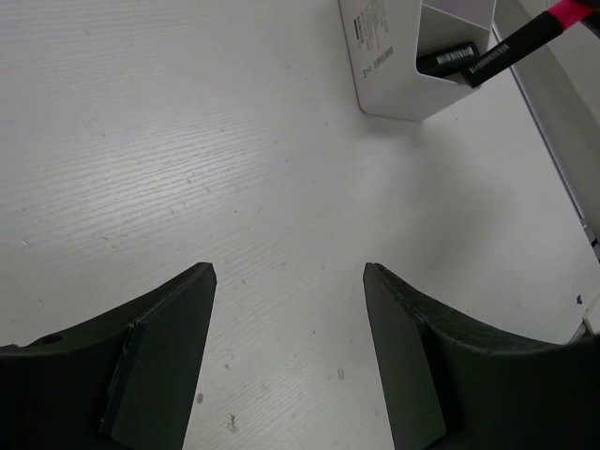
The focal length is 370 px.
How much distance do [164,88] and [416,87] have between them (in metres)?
0.207

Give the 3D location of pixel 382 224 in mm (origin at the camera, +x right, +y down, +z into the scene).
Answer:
(74, -5, 338)

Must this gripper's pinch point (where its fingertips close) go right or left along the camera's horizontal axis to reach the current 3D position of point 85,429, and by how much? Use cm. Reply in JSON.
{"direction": "left", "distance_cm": 3.4}

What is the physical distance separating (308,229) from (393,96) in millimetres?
146

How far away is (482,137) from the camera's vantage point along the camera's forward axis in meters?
0.454

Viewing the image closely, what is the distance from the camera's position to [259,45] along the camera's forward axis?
31.2cm

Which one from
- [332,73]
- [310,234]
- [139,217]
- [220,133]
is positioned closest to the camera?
[139,217]

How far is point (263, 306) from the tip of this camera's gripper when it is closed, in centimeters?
12.2

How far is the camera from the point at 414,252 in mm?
351

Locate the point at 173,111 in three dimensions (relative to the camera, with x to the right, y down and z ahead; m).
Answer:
(-0.092, -0.085, 0.261)

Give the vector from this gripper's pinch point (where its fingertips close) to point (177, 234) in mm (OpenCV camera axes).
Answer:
(-77, -13, 94)

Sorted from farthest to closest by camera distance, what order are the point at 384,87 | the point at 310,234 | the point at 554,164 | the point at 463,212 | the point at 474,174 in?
the point at 554,164 → the point at 474,174 → the point at 463,212 → the point at 384,87 → the point at 310,234

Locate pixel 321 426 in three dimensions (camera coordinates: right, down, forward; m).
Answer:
(0.013, 0.142, 0.265)

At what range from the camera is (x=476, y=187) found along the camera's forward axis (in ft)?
1.396

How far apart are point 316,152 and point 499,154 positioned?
28.3 cm

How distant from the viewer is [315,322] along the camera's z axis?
0.281 metres

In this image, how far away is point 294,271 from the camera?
28.2 centimetres

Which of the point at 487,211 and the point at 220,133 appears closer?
the point at 220,133

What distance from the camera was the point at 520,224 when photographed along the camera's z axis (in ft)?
1.493

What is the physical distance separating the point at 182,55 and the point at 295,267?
0.595 ft

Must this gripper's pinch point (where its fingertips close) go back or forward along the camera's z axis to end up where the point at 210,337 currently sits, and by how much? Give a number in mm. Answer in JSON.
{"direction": "forward", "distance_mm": 91}

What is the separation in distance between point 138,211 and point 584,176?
66.0cm

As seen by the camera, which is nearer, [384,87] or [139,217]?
[139,217]

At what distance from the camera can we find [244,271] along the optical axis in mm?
262

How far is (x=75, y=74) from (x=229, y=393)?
0.750ft

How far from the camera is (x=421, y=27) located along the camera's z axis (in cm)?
30.8

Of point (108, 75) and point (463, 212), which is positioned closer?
point (108, 75)
